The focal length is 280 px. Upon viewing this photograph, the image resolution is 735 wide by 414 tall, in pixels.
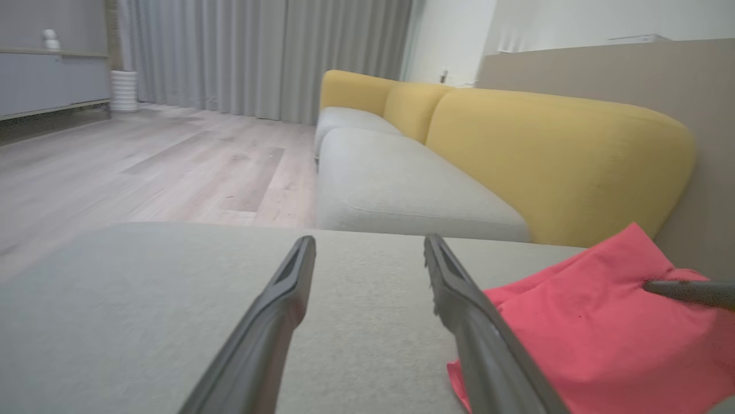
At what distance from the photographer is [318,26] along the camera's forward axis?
128.00 inches

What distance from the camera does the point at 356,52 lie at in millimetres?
3435

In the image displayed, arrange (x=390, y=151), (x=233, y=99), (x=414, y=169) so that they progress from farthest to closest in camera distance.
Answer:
1. (x=233, y=99)
2. (x=390, y=151)
3. (x=414, y=169)

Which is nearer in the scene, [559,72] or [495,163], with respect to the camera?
[495,163]

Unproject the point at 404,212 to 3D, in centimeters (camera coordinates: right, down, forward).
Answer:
(9.1, -1.6, 68.9)

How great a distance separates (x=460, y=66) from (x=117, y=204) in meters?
2.193

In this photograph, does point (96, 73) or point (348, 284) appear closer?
point (348, 284)

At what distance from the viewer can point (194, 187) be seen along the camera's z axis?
1.386 metres

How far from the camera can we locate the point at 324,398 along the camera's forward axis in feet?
0.692

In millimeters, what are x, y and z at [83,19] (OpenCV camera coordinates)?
(-2459, -1731, 2237)

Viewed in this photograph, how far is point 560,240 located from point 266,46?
3676 millimetres

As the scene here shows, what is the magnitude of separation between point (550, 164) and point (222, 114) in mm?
3580

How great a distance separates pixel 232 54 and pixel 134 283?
379.9cm

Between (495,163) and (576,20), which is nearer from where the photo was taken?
(495,163)

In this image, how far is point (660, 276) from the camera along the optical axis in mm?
236

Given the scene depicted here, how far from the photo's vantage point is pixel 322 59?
134.38 inches

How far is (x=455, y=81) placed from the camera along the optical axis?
2078 mm

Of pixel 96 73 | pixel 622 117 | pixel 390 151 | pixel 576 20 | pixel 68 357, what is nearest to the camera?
pixel 68 357

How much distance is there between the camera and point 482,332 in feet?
0.221

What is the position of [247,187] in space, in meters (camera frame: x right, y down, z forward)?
(-0.646, -0.172, 1.506)

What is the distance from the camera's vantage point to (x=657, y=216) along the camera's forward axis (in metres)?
0.713

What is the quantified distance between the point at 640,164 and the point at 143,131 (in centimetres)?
289.4

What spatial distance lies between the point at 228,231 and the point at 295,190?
1209 mm
